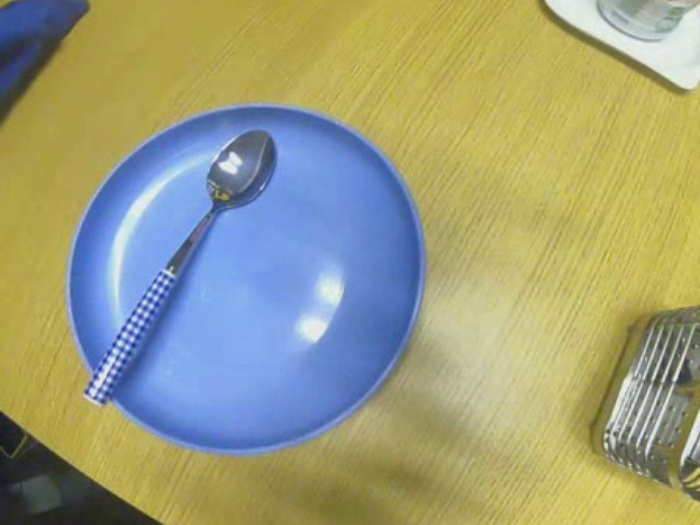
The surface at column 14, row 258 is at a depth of 12.3in.
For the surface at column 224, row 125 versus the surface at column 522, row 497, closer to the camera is the surface at column 522, row 497.
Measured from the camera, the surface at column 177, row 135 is 11.3in away.
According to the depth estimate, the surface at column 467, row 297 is 11.0in from the camera.
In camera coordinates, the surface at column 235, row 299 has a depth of 11.2in.
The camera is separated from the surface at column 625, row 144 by 11.6in.
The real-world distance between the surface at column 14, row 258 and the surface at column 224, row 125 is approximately 7.2in.
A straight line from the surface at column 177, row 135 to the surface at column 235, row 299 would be 4.7in long.
